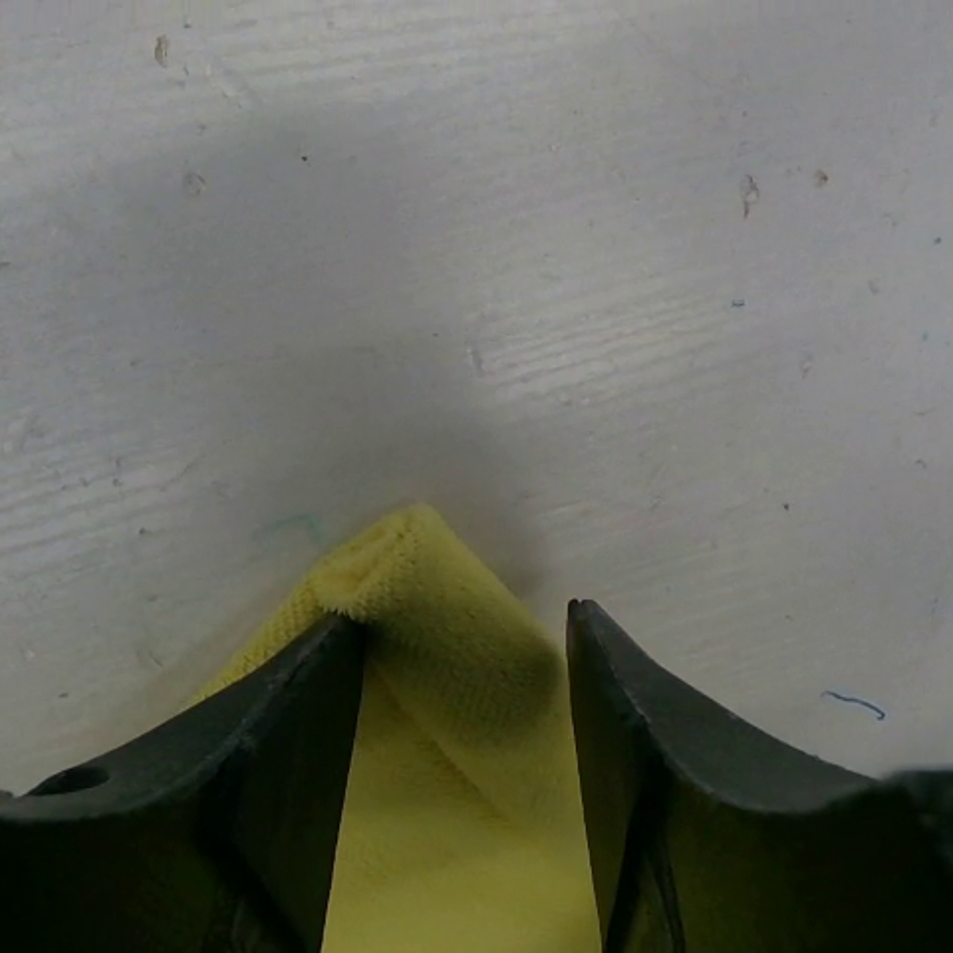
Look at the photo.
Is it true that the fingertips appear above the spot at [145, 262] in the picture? no
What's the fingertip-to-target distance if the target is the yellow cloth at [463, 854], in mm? 71
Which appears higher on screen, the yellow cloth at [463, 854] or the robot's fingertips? the robot's fingertips
